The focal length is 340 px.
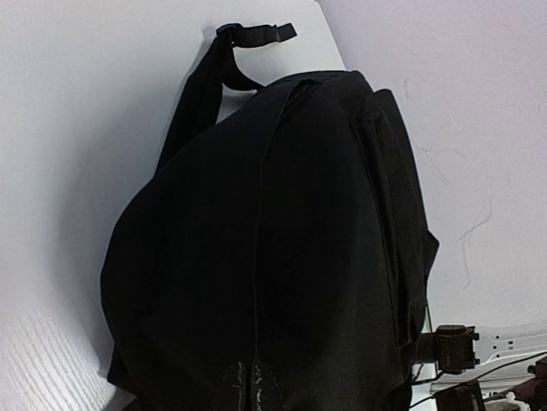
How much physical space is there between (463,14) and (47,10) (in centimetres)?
73.5

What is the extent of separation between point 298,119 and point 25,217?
0.579 feet

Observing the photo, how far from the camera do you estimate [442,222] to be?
69.4 cm

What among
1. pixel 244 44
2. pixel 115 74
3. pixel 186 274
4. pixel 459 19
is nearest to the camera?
pixel 186 274

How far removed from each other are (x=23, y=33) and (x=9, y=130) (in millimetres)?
79

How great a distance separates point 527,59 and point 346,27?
41.9 centimetres

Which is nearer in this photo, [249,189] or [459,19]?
[249,189]

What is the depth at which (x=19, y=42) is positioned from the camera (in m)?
0.17

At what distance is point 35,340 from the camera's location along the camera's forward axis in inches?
6.07

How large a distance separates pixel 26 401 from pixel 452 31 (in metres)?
0.84

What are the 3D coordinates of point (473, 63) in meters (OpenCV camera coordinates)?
(0.422, -0.291, 0.583)

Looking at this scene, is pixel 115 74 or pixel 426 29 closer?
pixel 115 74

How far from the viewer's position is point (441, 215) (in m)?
0.69

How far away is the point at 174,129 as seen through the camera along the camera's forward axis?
0.28 metres

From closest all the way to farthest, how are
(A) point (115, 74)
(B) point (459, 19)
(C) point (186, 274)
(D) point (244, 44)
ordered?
(C) point (186, 274)
(A) point (115, 74)
(D) point (244, 44)
(B) point (459, 19)

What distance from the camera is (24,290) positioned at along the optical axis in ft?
0.51

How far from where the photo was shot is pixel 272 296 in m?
0.16

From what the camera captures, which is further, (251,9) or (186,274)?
(251,9)

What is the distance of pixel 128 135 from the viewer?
0.790 feet

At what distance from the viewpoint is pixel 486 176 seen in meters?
0.62

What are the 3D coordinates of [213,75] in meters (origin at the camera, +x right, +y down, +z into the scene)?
(-0.060, -0.134, 0.328)

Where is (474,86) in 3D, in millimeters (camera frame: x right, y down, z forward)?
(423, -244, 594)

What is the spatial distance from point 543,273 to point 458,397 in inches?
22.10
